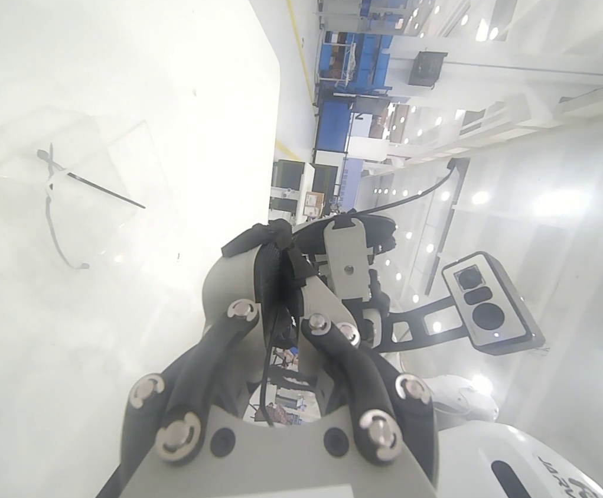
- What's the distance from my viewpoint to the surface at <19, 89>?
- 0.5 ft from the camera.
- Going by depth from the camera, is the surface at <117, 113> the nearer one relative to the surface at <535, 44>? Yes or no?
- Yes
- Depth of the surface at <558, 413> from the viewer?
- The camera is 13.1 ft from the surface at <558, 413>.
- What's the depth of the surface at <310, 31> in this frame?
- The camera is 13.0 ft from the surface at <310, 31>.
